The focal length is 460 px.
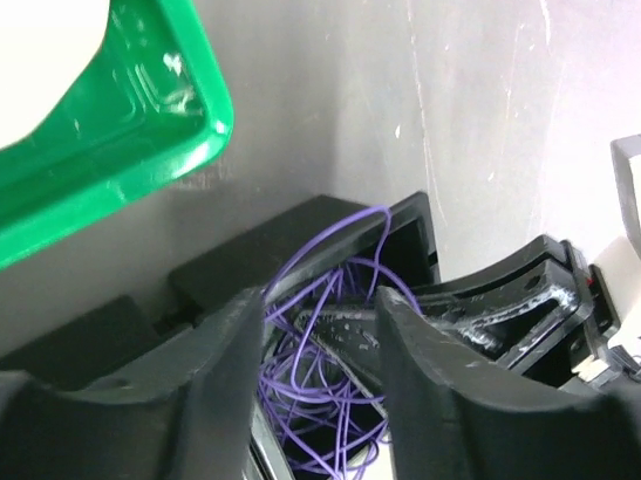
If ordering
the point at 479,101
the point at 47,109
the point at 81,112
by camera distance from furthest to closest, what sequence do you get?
the point at 479,101 → the point at 81,112 → the point at 47,109

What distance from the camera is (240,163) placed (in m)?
0.242

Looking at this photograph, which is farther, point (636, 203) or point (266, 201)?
point (266, 201)

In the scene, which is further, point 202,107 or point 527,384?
point 202,107

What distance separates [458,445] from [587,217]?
1.634 feet

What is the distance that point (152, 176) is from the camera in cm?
15.7

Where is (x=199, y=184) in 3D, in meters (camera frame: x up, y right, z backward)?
(0.028, -0.061, -0.231)

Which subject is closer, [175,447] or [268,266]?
[175,447]

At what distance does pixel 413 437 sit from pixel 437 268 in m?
0.145

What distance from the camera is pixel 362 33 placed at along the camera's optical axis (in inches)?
10.56

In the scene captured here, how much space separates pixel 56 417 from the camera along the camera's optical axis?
0.042 m

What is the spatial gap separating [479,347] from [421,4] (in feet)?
0.723

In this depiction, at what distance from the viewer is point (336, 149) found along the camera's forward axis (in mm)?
276

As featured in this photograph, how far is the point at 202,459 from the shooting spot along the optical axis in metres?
0.081

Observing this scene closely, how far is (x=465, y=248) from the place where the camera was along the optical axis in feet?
1.223

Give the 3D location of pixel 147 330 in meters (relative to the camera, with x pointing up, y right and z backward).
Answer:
(-0.037, -0.070, -0.182)

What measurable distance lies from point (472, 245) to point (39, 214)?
0.319 m

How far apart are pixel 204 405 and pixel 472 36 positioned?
0.323m

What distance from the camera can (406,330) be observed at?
4.17 inches

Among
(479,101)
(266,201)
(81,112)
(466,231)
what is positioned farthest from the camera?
(466,231)

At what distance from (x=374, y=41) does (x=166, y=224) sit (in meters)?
0.163

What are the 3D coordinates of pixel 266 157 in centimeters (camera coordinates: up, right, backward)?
(4.5, -3.0, -25.0)

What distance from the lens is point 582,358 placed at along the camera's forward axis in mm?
151
